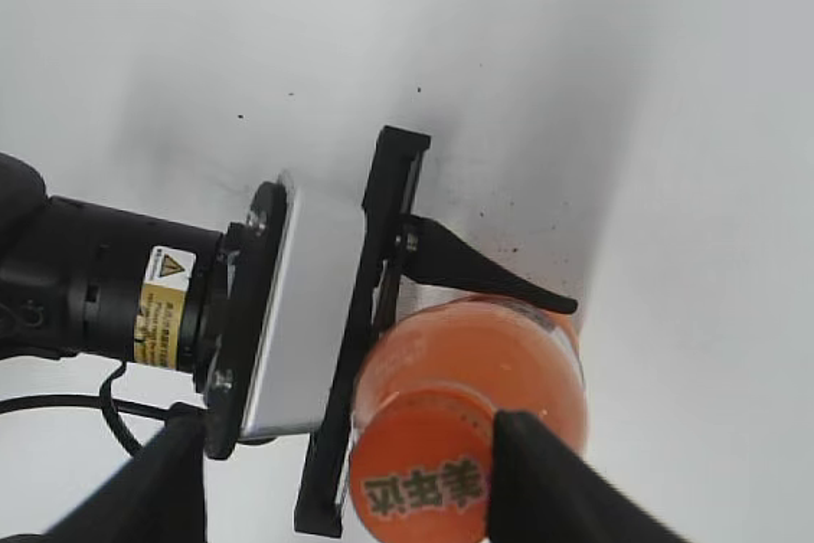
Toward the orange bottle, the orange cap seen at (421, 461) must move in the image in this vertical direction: up.
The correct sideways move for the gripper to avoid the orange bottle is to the left.
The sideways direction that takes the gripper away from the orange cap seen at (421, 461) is left.
